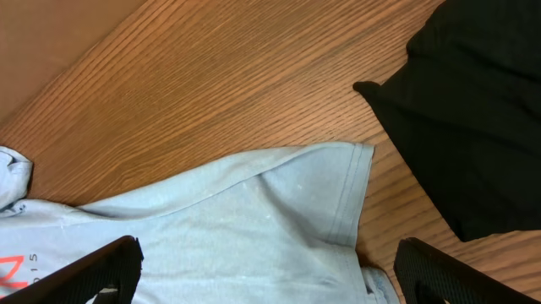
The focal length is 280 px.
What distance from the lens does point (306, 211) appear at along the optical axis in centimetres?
24.8

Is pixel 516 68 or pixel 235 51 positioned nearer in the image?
pixel 516 68

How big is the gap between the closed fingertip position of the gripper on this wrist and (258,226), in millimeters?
172

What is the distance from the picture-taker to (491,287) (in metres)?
0.060

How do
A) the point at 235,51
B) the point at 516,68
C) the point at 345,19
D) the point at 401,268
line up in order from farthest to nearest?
the point at 235,51
the point at 345,19
the point at 516,68
the point at 401,268

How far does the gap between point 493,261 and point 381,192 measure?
0.301 feet

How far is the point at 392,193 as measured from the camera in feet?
0.744

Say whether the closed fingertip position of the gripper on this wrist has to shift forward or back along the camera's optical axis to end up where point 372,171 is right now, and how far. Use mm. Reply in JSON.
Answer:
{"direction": "forward", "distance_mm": 137}

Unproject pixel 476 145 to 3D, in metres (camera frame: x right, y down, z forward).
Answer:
(0.158, -0.004, 0.205)

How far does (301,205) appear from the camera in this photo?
0.250 meters

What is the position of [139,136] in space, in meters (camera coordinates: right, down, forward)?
(-0.146, -0.016, 0.311)

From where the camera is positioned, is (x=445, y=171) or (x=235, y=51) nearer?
(x=445, y=171)

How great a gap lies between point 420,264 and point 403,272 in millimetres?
12

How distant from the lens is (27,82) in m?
0.346

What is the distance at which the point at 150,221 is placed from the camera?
302mm

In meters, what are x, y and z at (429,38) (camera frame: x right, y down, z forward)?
(0.127, -0.088, 0.213)

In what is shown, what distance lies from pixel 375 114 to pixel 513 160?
0.332ft

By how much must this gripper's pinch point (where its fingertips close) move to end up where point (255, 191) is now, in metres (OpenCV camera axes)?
(-0.011, 0.003, 0.164)

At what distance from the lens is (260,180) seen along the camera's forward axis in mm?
258

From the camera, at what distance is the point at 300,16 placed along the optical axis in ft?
0.839

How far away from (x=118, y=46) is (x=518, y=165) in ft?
1.326

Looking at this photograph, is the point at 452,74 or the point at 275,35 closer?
the point at 452,74

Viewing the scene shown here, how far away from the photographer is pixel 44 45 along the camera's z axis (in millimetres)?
310

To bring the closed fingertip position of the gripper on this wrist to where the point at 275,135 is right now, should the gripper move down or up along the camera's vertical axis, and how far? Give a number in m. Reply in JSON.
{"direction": "up", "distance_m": 0.049}

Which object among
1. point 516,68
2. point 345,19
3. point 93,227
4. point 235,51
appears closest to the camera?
point 516,68

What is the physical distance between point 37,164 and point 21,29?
17.3 cm

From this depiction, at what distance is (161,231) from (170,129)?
11.2 centimetres
